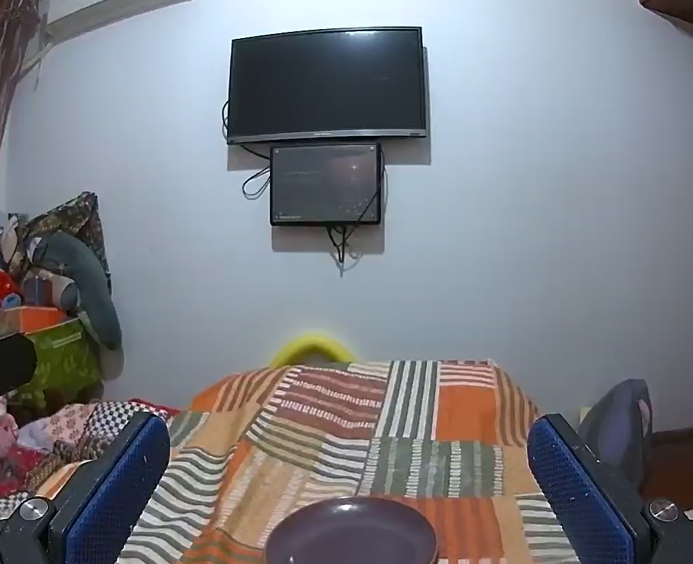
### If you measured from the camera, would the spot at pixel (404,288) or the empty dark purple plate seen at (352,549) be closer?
the empty dark purple plate seen at (352,549)

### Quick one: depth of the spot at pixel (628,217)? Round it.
about 140 centimetres

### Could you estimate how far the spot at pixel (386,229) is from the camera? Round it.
about 152 centimetres

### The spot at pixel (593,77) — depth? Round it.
about 136 centimetres

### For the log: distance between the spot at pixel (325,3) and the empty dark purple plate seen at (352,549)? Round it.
about 175 centimetres

